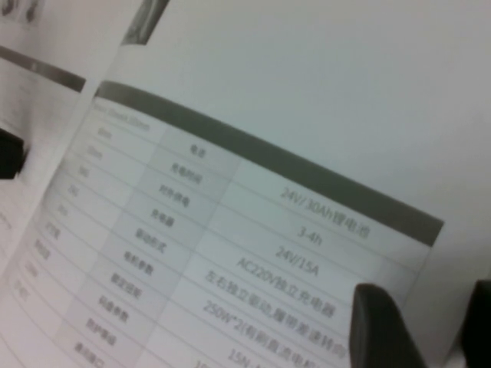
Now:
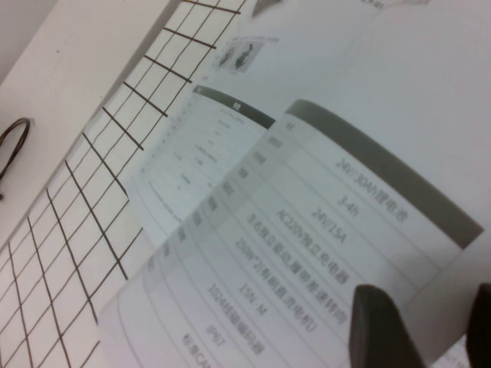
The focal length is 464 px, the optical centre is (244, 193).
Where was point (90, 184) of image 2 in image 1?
out of view
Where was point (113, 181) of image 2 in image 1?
out of view
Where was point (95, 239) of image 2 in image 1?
out of view
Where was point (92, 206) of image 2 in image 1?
out of view
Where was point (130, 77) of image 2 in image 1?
out of view
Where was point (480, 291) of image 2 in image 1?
on the gripper
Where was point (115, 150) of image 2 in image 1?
out of view
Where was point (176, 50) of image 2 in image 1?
out of view
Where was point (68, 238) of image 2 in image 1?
out of view
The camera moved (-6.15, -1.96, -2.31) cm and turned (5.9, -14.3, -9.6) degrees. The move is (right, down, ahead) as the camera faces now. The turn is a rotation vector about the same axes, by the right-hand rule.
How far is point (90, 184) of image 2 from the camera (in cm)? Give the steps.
Same point in image 1: out of view, so can't triangulate
Depth by eye ≈ 54.1 cm
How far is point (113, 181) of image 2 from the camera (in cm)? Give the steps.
Same point in image 1: out of view, so can't triangulate
Depth by eye ≈ 50.6 cm
